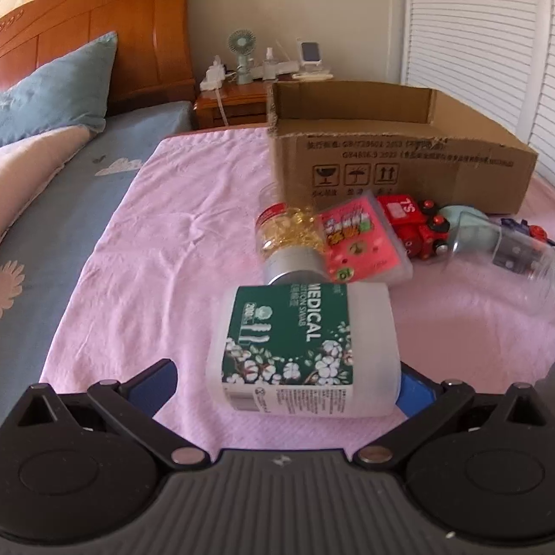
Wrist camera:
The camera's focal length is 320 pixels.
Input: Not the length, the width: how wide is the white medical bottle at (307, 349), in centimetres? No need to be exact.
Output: Approx. 8 centimetres.
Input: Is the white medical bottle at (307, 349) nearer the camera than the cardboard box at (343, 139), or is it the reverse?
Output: The white medical bottle.
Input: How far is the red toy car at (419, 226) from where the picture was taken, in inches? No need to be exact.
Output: Approx. 8 inches.
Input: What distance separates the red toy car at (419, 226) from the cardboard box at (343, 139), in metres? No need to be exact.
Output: Approx. 0.08 metres.
